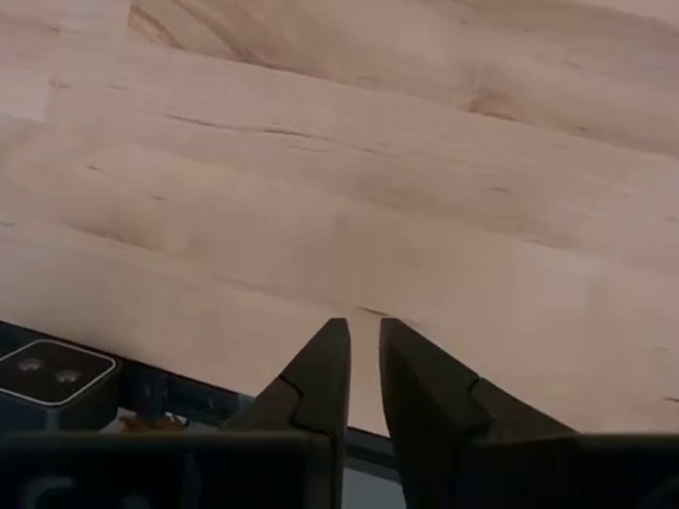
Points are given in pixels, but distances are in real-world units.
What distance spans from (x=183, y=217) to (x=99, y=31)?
9.3 centimetres

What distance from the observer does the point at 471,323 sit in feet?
0.667

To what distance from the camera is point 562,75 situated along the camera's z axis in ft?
0.616

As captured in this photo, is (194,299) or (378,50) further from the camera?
(194,299)

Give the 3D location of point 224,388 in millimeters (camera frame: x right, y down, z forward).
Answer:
(-56, 65, 220)

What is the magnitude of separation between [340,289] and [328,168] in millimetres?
54

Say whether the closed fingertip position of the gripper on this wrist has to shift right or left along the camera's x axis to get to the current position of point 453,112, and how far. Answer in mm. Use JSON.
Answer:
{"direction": "right", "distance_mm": 40}

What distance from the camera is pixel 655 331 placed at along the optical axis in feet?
0.641

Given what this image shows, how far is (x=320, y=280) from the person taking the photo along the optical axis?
20.9 centimetres

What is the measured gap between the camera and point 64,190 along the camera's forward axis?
0.218 metres

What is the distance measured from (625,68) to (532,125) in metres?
0.041

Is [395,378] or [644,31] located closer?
[395,378]

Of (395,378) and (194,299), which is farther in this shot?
(194,299)

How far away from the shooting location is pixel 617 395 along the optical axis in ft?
0.656

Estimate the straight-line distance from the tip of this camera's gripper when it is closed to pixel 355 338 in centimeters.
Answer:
10.2

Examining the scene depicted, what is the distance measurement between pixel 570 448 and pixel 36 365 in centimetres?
22.0

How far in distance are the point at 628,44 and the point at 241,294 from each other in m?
0.193

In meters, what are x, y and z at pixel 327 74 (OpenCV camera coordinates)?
(-0.005, -0.078, 0.198)

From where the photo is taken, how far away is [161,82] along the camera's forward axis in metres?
0.207

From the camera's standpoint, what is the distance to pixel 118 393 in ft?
0.697

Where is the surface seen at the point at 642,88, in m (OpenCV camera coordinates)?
(0.121, -0.066, 0.185)

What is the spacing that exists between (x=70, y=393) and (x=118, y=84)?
13.9 cm

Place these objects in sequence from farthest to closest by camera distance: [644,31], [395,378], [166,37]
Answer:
[166,37]
[644,31]
[395,378]

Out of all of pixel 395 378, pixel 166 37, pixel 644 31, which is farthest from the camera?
pixel 166 37

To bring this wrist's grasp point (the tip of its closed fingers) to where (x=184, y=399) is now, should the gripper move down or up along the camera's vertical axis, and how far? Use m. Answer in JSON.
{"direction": "down", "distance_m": 0.052}

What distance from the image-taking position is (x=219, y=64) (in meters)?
0.203

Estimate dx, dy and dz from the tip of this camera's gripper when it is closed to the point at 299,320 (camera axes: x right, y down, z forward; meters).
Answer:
(-0.026, 0.011, 0.103)
